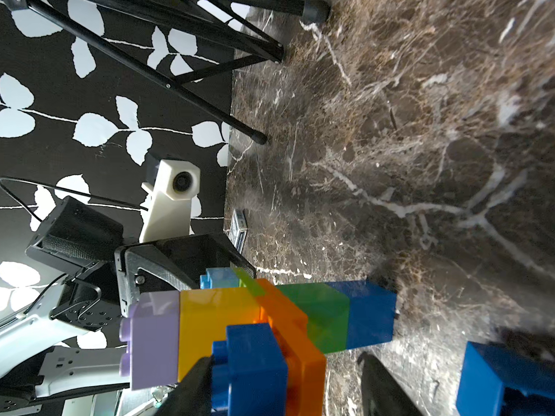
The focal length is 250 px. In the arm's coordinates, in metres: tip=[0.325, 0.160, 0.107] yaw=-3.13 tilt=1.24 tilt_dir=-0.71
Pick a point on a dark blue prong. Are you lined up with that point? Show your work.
Dark blue prong: pixel (251, 374)
Spot straight below the gripper: (448, 344)
Offset right in the image ≈ 0.011 m, ignoring height (the point only appears left of the landing spot because of the viewpoint)
Offset up in the image ≈ 0.003 m
Image right, in the arm's axes = (cos(yaw), sin(yaw)) = (cos(-3.13), sin(-3.13)) = (-1.000, -0.012)
Image up, in the arm's axes = (-sin(yaw), cos(yaw)) = (0.012, -1.000)
Move = offset right × image right + offset up × image up = 0.011 × (-1.000, -0.012) + 0.003 × (0.012, -1.000) = (-0.011, -0.003) m
Target = tip + move = (0.325, 0.160) + (-0.011, -0.003) = (0.314, 0.157) m
Distance to move = √((-0.011)² + (-0.003)²) = 0.011 m
Lined up (within 0.02 m)? 0.011 < 0.02, so yes
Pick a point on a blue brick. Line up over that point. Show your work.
Blue brick: pixel (533, 397)
Spot straight below the gripper: (448, 344)
Offset right in the image ≈ 0.040 m
Offset up in the image ≈ -0.008 m
Image right, in the arm's axes = (cos(yaw), sin(yaw)) = (cos(-3.13), sin(-3.13)) = (-1.000, -0.012)
Image up, in the arm's axes = (-sin(yaw), cos(yaw)) = (0.012, -1.000)
Move = offset right × image right + offset up × image up = 0.040 × (-1.000, -0.012) + (-0.008) × (0.012, -1.000) = (-0.040, 0.008) m
Target = tip + move = (0.325, 0.160) + (-0.040, 0.008) = (0.285, 0.168) m
Distance to move = √((-0.040)² + 0.008²) = 0.041 m
Lined up to begin with (within 0.02 m)? 0.041 ≥ 0.02, so no
